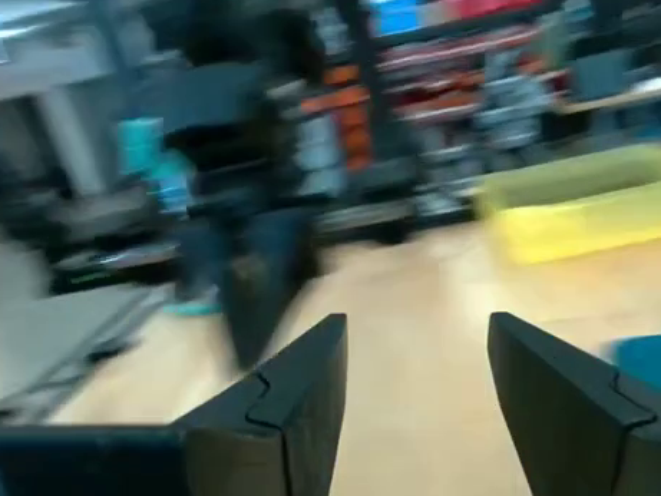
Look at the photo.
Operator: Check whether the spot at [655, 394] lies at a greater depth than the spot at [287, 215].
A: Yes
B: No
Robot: B
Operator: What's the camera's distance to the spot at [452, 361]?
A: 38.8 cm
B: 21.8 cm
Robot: A
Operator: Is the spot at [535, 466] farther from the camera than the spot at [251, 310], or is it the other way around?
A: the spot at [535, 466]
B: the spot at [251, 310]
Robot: B
